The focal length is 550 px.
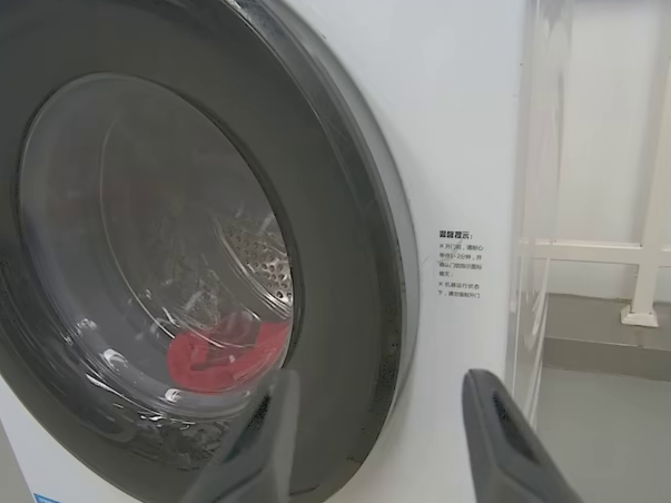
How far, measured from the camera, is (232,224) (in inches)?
19.79

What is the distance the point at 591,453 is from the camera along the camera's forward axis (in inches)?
33.63

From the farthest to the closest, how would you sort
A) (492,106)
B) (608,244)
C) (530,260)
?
(608,244) > (530,260) > (492,106)

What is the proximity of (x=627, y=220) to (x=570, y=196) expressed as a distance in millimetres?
128

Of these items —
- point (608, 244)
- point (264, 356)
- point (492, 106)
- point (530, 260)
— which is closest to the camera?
point (492, 106)

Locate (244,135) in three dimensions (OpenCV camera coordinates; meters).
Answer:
(-0.061, -0.076, 0.367)

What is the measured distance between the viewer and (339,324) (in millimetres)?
362

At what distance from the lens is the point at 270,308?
0.518 m

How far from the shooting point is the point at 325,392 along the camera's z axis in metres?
0.380

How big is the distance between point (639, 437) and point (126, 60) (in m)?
0.941

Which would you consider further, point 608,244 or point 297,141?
point 608,244

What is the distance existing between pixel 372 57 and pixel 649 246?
3.118 feet

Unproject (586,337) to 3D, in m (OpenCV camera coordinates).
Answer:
(0.514, 0.177, 1.080)

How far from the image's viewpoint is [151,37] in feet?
1.212

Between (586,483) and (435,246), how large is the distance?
2.095 ft

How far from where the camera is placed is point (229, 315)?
0.553 metres

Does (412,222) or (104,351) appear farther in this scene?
(104,351)

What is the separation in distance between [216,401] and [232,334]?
6.9 cm

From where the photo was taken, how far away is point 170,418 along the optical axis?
0.522 metres

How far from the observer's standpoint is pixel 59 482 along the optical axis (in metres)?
0.642

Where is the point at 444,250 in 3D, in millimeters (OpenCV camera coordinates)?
(71, 0, 356)

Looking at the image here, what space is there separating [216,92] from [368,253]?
14.7cm
